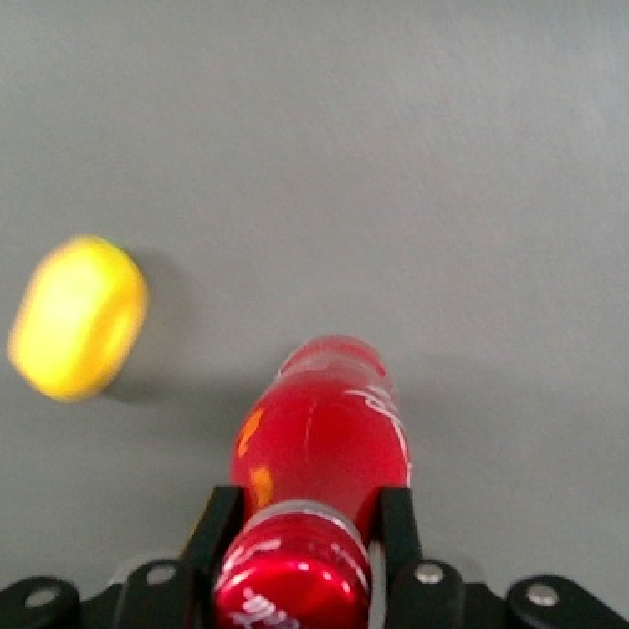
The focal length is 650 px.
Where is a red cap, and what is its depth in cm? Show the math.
Location: (291, 589)
Opposite edges: (214, 599), (368, 599)
Size in the image = 368 - 214 = 154 px
Physical size ~ 2.5 cm
Distance from the camera = focal length * physical size / size in the image = 650 * 2.5 / 154 = 10.6 cm
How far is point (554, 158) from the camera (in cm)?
32.4
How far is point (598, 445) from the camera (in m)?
0.34
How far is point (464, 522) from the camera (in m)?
0.34
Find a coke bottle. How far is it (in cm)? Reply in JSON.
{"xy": [322, 442], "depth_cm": 14.7}
